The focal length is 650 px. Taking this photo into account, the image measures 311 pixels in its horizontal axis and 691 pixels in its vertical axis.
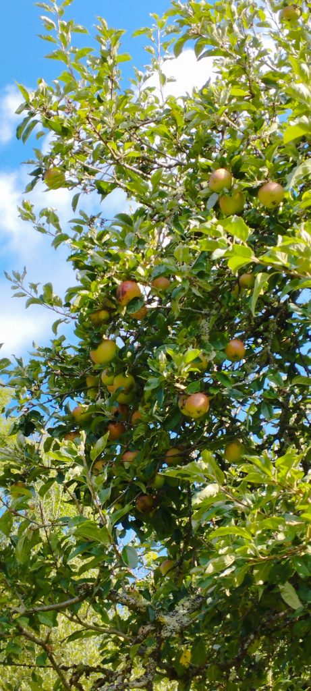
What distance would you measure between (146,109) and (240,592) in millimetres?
2352

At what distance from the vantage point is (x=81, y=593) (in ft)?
7.99

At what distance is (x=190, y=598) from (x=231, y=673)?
90 centimetres

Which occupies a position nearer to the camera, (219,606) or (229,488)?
(229,488)

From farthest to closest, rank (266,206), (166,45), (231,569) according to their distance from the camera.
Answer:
(166,45) → (266,206) → (231,569)

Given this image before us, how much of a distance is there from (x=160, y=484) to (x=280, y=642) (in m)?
1.36

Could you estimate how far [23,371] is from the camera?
10.0 feet

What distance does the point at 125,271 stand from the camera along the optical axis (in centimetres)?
251

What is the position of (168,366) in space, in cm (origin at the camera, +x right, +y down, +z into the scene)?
(4, 7, 216)

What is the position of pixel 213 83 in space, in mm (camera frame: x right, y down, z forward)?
(259, -1171, 2912)

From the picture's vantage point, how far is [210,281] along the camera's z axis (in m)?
2.52

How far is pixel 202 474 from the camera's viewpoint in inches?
68.1

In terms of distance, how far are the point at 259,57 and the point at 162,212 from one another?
819 mm

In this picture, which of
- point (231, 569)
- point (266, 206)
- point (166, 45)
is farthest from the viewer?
point (166, 45)

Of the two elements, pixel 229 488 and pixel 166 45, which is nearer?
pixel 229 488

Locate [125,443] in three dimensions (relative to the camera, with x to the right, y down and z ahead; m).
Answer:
(-0.12, 0.40, 2.64)

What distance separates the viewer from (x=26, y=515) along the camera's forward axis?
261 centimetres

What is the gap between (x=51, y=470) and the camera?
9.57 ft

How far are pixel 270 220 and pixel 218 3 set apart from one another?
3.62 feet

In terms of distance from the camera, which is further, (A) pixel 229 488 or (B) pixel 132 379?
(B) pixel 132 379

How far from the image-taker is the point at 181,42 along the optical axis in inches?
115

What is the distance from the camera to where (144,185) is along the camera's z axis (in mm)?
2680

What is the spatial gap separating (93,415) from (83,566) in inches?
28.6
